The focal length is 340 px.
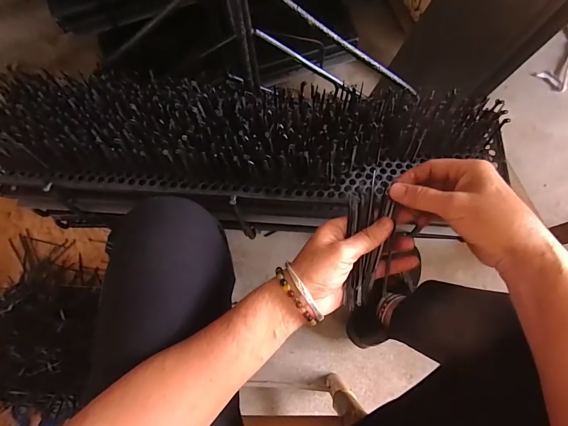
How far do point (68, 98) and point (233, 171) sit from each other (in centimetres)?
20.2

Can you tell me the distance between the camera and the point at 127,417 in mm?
259

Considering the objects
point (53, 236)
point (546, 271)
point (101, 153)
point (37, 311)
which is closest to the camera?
point (546, 271)

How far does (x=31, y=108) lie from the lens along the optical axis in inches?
15.20

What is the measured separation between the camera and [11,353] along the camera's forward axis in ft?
2.162

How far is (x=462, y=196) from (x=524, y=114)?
820 mm

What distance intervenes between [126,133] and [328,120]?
8.39 inches

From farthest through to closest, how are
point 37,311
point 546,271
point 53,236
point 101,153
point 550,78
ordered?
1. point 550,78
2. point 53,236
3. point 37,311
4. point 101,153
5. point 546,271

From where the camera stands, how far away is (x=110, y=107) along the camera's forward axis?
15.16 inches

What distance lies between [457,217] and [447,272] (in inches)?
21.17

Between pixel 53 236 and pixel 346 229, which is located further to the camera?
pixel 53 236

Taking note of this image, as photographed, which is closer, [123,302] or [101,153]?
[123,302]

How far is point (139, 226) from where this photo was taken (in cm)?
36.7

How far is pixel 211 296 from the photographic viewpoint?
0.343 metres

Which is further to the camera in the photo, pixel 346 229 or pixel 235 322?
pixel 346 229

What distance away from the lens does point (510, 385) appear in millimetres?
345

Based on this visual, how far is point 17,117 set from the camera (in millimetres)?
385

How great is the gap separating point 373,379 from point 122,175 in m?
0.641

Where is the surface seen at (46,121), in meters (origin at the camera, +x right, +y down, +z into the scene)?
(-0.253, -0.097, 0.380)

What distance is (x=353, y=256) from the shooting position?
0.995ft

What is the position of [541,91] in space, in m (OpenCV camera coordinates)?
(0.676, -0.318, 0.895)

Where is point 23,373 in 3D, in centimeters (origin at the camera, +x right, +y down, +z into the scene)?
(-48.8, 30.3, 65.2)

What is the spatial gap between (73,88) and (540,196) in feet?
3.221
